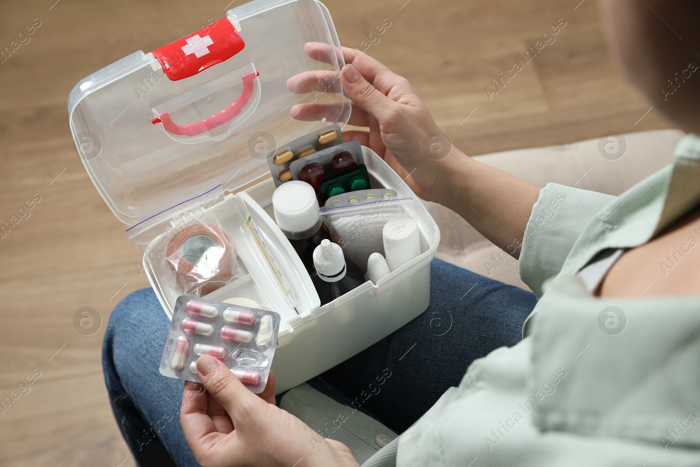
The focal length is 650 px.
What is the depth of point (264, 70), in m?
0.599
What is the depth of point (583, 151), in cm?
67.9
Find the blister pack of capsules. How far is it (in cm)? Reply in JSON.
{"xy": [220, 340], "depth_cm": 50.7}
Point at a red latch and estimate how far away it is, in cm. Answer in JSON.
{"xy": [199, 50], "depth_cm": 53.6}
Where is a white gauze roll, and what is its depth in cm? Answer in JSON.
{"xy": [401, 241], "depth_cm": 52.2}
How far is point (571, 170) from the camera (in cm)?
66.9
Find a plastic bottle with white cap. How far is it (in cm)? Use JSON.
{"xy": [299, 219], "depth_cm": 53.1}
